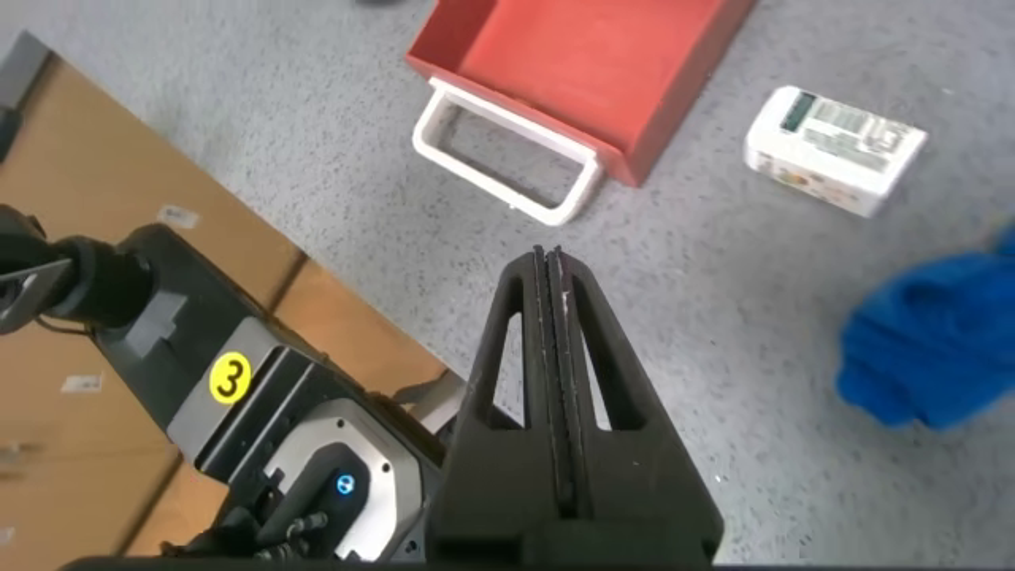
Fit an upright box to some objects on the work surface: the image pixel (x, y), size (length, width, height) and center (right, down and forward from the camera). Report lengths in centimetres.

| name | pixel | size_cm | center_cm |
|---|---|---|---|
| white box | [844, 156] | [7.9, 4.6, 4.3] | [18.5, -7.6, 30.4] |

